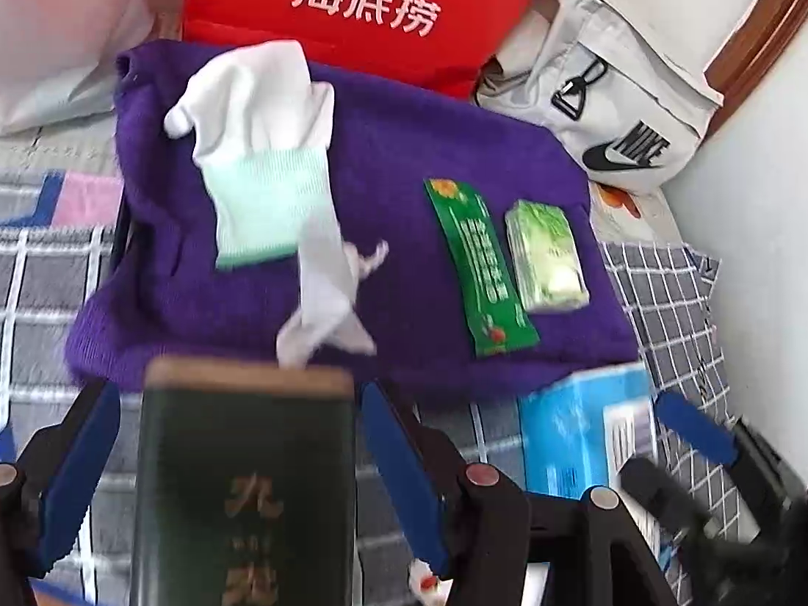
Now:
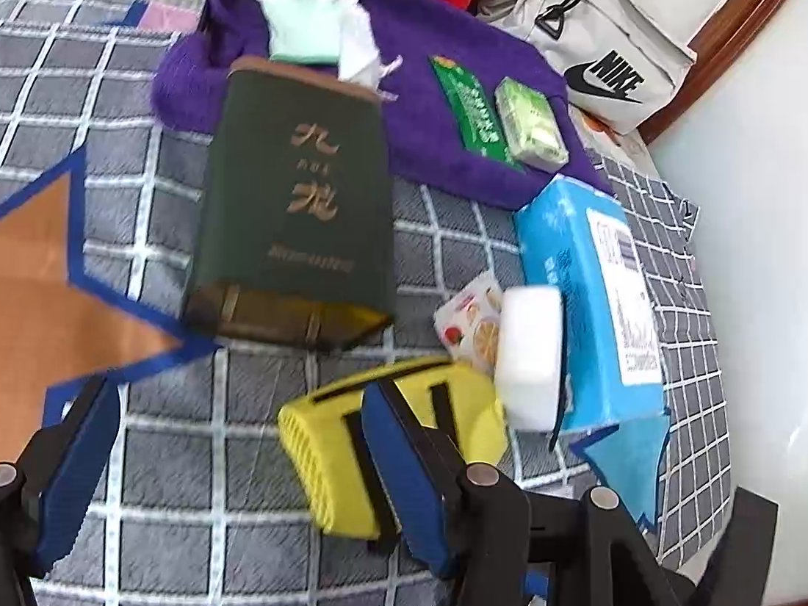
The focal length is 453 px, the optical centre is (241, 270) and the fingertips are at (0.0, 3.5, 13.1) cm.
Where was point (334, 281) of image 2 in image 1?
out of view
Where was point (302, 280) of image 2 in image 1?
out of view
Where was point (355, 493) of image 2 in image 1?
out of view
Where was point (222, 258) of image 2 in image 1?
out of view
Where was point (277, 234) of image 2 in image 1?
out of view
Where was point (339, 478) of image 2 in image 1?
out of view
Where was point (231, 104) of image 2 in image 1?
[153, 443]
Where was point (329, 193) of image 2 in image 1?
[269, 573]
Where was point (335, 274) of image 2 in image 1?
out of view
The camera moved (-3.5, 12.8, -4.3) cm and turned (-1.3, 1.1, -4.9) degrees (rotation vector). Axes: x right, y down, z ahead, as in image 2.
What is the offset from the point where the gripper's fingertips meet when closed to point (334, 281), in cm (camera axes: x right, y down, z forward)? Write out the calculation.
Match in image 1: out of view, so can't triangulate
Depth by eye ~ 15.7 cm
Right of the camera = (x - centre x) * depth / focal length = (334 - 241) * 15.7 / 453 = 3.2 cm
Down from the camera = (y - centre y) * depth / focal length = (281 - 270) * 15.7 / 453 = 0.4 cm
From the fingertips = (right, down, depth) - fingertips = (3.2, 0.4, 15.7) - (0.0, 3.5, 13.1) = (3.2, -3.1, 2.6) cm
If I closed now, would that point be between the fingertips? no
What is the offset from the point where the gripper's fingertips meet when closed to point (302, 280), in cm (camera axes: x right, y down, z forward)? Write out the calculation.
Match in image 1: out of view, so can't triangulate
Depth by eye ~ 15.5 cm
Right of the camera = (x - centre x) * depth / focal length = (302 - 241) * 15.5 / 453 = 2.1 cm
Down from the camera = (y - centre y) * depth / focal length = (280 - 270) * 15.5 / 453 = 0.3 cm
From the fingertips = (right, down, depth) - fingertips = (2.1, 0.3, 15.5) - (0.0, 3.5, 13.1) = (2.1, -3.2, 2.4) cm
If I closed now, would that point be between the fingertips? no
